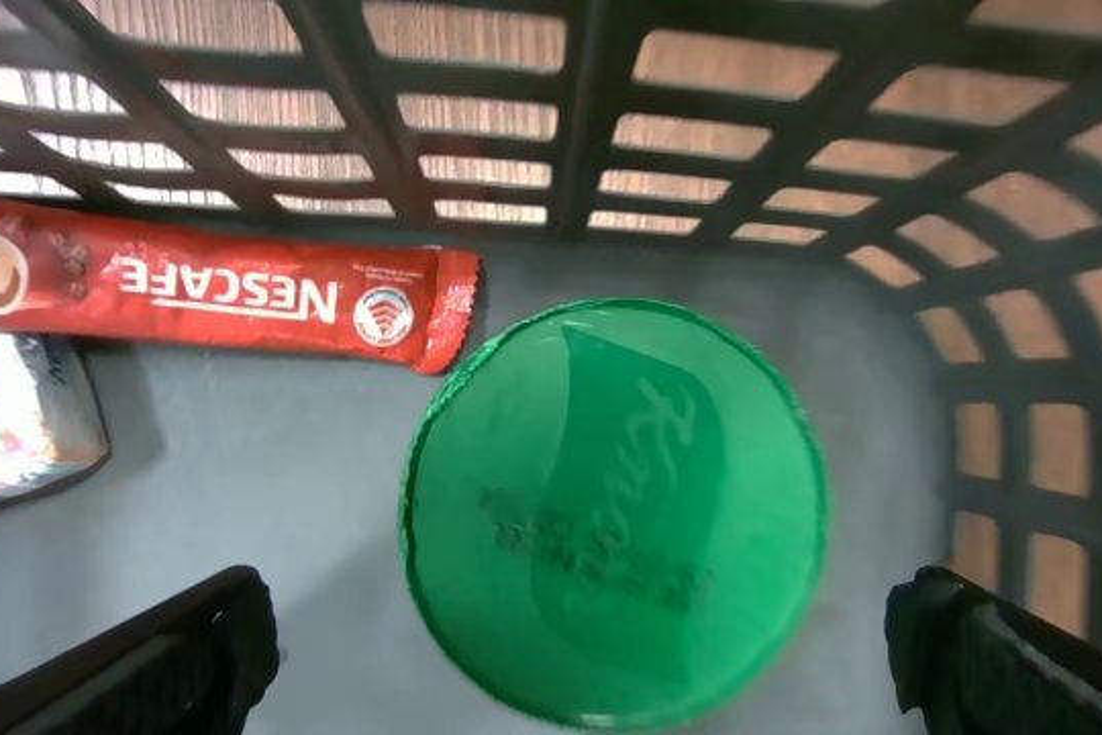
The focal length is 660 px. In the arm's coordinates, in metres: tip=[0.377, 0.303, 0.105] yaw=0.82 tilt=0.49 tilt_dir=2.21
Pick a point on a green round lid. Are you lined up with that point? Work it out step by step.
Green round lid: at (615, 509)
Spot straight below the gripper: (582, 596)
Error right in the picture: about 0.004 m
Error up in the picture: about 0.013 m
Picture right, in the arm's axes = (cos(yaw), sin(yaw)) = (cos(0.82), sin(0.82)) = (0.682, 0.731)
Picture up, in the arm's axes = (-sin(yaw), cos(yaw)) = (-0.731, 0.682)
Move = error right * picture right + error up * picture up = 0.004 * (0.682, 0.731) + 0.013 * (-0.731, 0.682) = (-0.007, 0.012) m
Goal = tip + move = (0.377, 0.303) + (-0.007, 0.012) = (0.370, 0.315) m
Distance to move = sqrt((-0.007)^2 + 0.012^2) = 0.014 m
Lined up (within 0.02 m)? 0.014 < 0.02, so yes
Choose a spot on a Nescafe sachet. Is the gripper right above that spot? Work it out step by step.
Nescafe sachet: at (203, 286)
Spot straight below the gripper: (582, 596)
Error right in the picture: about -0.084 m
Error up in the picture: about 0.053 m
Picture right, in the arm's axes = (cos(yaw), sin(yaw)) = (cos(0.82), sin(0.82)) = (0.682, 0.731)
Picture up, in the arm's axes = (-sin(yaw), cos(yaw)) = (-0.731, 0.682)
Move = error right * picture right + error up * picture up = -0.084 * (0.682, 0.731) + 0.053 * (-0.731, 0.682) = (-0.096, -0.025) m
Goal = tip + move = (0.377, 0.303) + (-0.096, -0.025) = (0.281, 0.278) m
Distance to move = sqrt((-0.096)^2 + (-0.025)^2) = 0.099 m
Lined up (within 0.02 m)? 0.099 >= 0.02, so no
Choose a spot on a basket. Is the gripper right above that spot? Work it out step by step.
Basket: at (611, 103)
Spot straight below the gripper: (582, 596)
Error right in the picture: about 0.003 m
Error up in the picture: about 0.076 m
Picture right, in the arm's axes = (cos(yaw), sin(yaw)) = (cos(0.82), sin(0.82)) = (0.682, 0.731)
Picture up, in the arm's axes = (-sin(yaw), cos(yaw)) = (-0.731, 0.682)
Move = error right * picture right + error up * picture up = 0.003 * (0.682, 0.731) + 0.076 * (-0.731, 0.682) = (-0.054, 0.054) m
Goal = tip + move = (0.377, 0.303) + (-0.054, 0.054) = (0.323, 0.357) m
Distance to move = sqrt((-0.054)^2 + 0.054^2) = 0.076 m
Lined up (within 0.02 m)? 0.076 >= 0.02, so no
